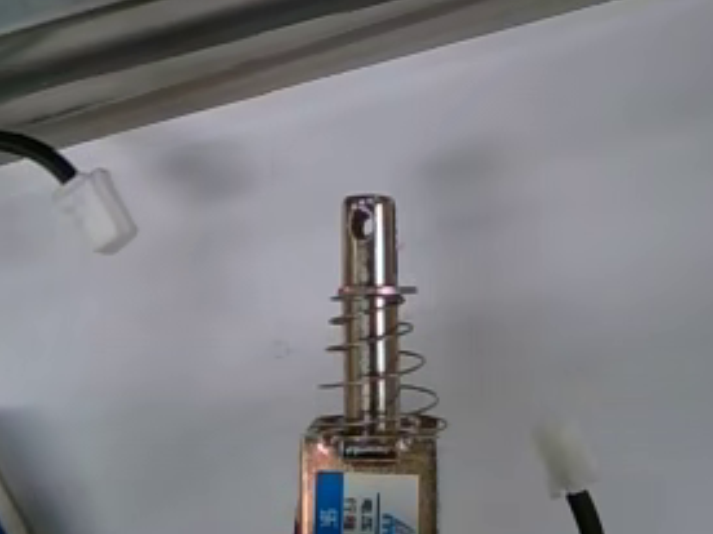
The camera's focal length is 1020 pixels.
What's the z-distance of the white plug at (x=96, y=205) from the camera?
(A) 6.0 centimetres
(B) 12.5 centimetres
B
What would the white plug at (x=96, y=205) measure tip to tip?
1.0 centimetres
